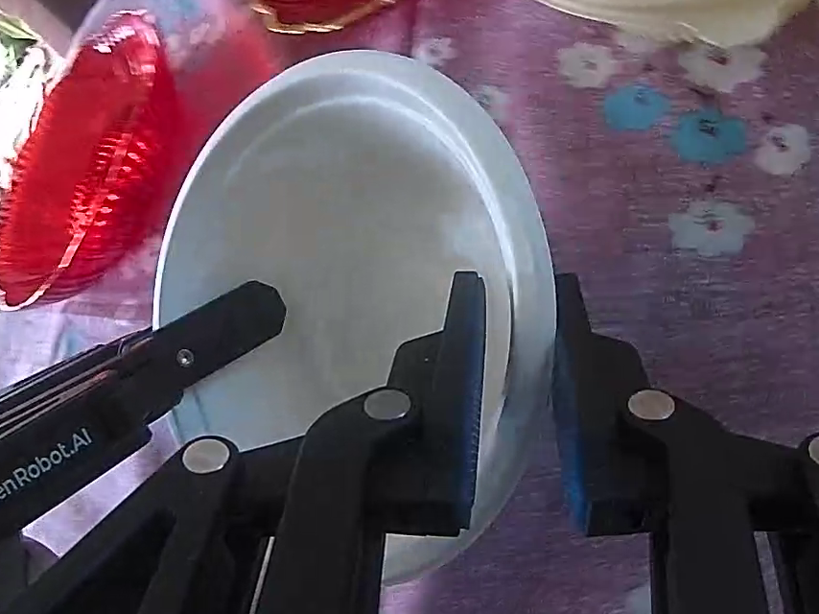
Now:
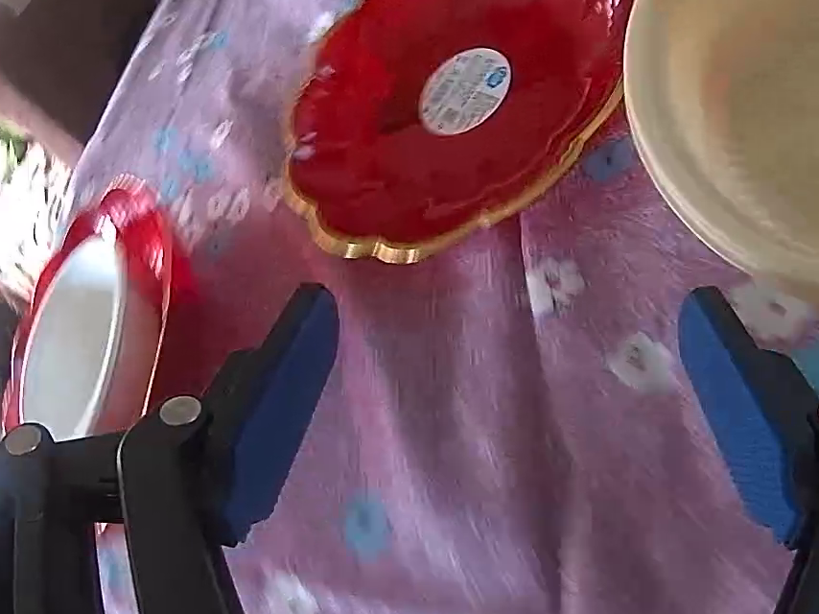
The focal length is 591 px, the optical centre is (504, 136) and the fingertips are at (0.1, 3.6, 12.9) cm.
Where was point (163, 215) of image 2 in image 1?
[155, 37]
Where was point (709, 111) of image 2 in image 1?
out of view
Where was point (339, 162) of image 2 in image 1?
out of view
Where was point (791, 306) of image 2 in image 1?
[602, 64]
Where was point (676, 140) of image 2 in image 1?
out of view
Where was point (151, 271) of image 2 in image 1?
[141, 77]
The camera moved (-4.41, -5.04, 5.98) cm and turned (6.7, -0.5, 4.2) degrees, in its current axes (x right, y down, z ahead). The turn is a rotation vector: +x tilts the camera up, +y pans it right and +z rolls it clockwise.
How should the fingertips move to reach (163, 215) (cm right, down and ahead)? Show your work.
Same point in image 1: (155, 37)
Lens distortion: too large to triangulate
Depth: about 23.7 cm
Right of the camera: about -15.7 cm
Down from the camera: about 3.6 cm
From the fingertips = (right, down, depth) - fingertips = (-15.7, 3.6, 23.7) - (0.1, 3.6, 12.9) = (-15.8, 0.0, 10.8) cm
Would closing now pinch that exact spot? no
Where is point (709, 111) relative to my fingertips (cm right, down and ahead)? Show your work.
Same point in image 1: out of view, so can't triangulate
Depth: about 16.9 cm
Right of the camera: about 6.1 cm
Down from the camera: about -0.8 cm
From the fingertips = (right, down, depth) - fingertips = (6.1, -0.8, 16.9) - (0.1, 3.6, 12.9) = (6.0, -4.4, 4.0) cm
Would closing now pinch that exact spot? no
